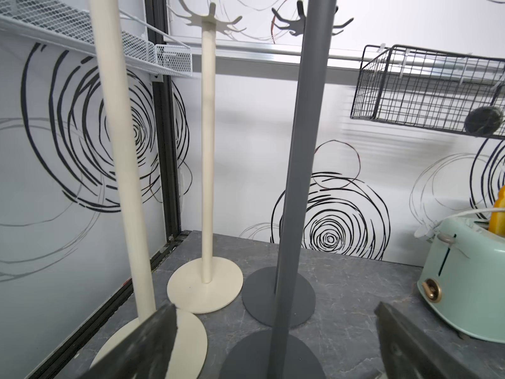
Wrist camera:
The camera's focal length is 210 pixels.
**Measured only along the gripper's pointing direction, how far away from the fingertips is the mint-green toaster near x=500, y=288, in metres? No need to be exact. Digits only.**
0.16

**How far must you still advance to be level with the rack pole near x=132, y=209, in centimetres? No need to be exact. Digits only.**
12

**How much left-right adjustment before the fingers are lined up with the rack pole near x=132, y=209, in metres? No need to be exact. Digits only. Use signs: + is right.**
-0.14

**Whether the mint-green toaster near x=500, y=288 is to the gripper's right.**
yes

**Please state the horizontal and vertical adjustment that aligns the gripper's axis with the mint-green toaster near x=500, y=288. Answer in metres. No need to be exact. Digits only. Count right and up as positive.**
0.34, -0.17

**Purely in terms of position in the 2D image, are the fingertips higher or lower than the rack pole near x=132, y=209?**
lower

